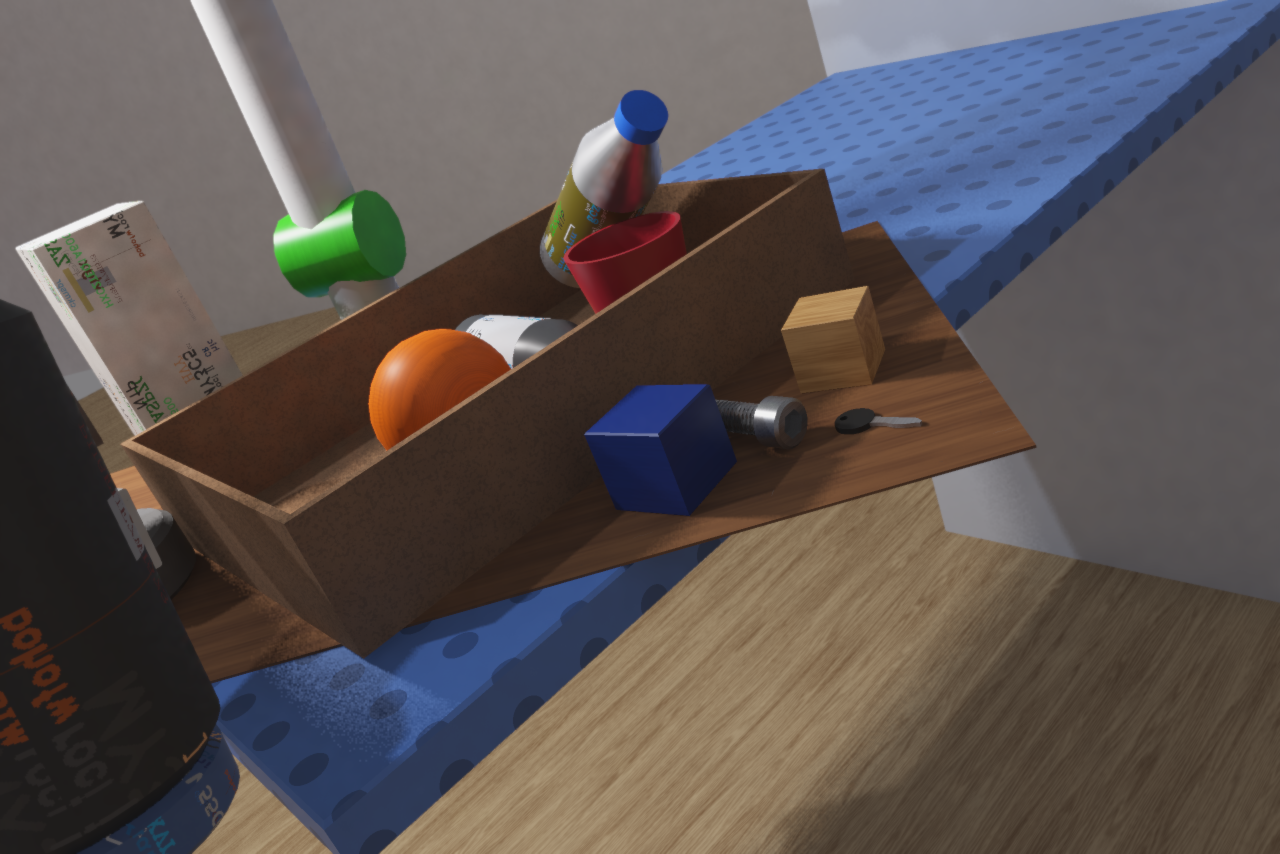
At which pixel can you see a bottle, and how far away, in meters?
(607,178), 0.635 meters

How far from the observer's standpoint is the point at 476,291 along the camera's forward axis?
0.768 m

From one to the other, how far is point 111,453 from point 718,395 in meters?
3.563

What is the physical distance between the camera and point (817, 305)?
1.757ft

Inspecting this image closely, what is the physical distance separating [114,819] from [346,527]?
0.244 metres

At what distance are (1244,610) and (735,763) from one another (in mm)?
652

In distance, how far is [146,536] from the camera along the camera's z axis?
0.819ft

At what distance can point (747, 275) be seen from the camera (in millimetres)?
590

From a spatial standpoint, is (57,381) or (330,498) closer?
(57,381)

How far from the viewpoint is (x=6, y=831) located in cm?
19.9

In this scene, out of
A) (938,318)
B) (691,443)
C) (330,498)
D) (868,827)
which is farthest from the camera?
(868,827)

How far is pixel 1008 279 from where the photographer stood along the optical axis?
638mm

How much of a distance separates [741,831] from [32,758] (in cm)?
112.9

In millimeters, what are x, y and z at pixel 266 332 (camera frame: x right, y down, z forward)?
(-1605, -406, 4410)

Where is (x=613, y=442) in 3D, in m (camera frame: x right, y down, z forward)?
(-0.012, 0.007, 0.472)

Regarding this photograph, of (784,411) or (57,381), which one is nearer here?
(57,381)

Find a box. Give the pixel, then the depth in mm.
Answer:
(131,312), 668 mm

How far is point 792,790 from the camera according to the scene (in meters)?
1.247

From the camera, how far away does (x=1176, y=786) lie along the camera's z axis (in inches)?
42.37
